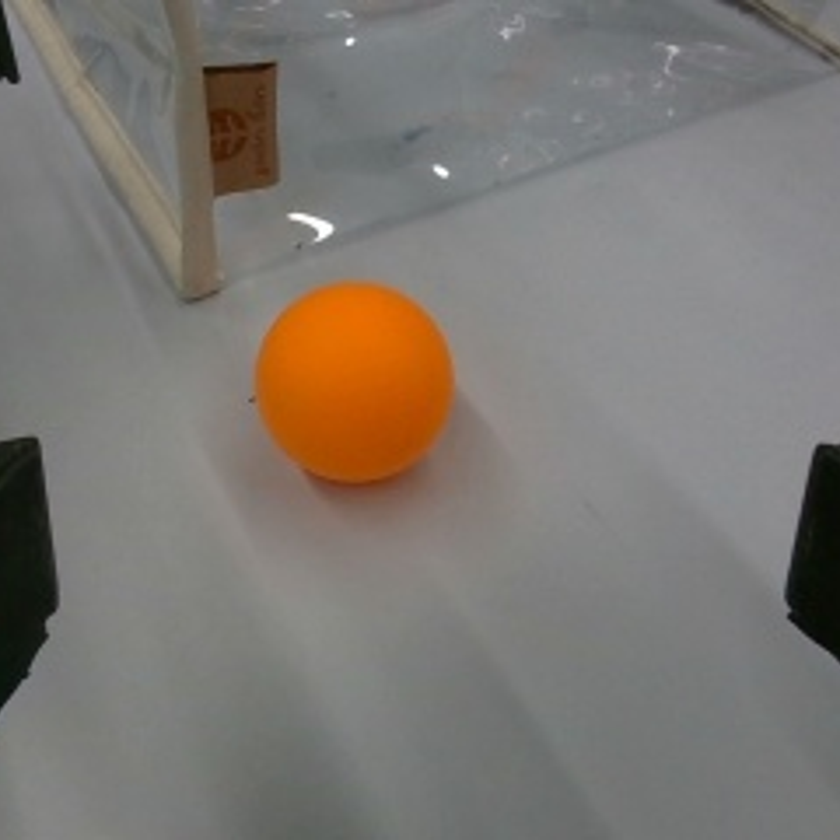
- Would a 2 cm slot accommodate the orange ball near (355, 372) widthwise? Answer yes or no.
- No.
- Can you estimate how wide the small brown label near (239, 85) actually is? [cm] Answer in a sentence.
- My estimate is 1.4 cm.
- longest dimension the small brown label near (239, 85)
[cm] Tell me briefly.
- Best guess, 2.8 cm.
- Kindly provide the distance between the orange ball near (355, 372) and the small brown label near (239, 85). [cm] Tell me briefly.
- Close to 7.3 cm.
